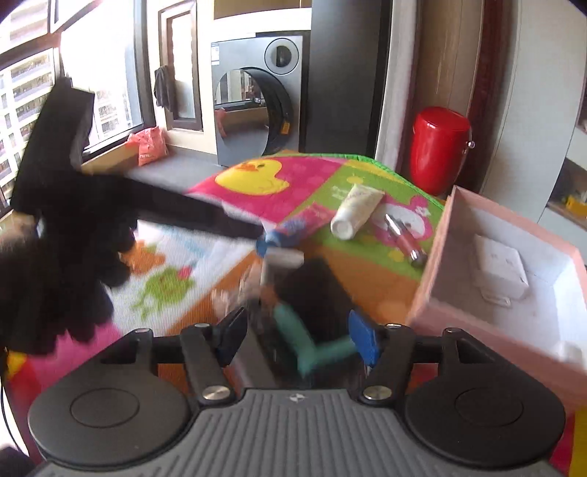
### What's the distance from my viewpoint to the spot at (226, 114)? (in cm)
Approx. 145.7 cm.

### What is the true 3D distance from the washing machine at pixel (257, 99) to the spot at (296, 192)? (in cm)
Approx. 113.9 cm.

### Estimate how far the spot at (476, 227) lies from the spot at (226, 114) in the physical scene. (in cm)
Approx. 154.6 cm.

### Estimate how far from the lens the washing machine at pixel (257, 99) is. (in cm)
Approx. 126.1 cm.

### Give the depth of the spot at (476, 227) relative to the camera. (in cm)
Approx. 28.3 cm.

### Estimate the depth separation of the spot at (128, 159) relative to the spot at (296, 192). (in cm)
Approx. 138.0 cm.

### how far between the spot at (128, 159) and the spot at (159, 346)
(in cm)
Approx. 223.0 cm.

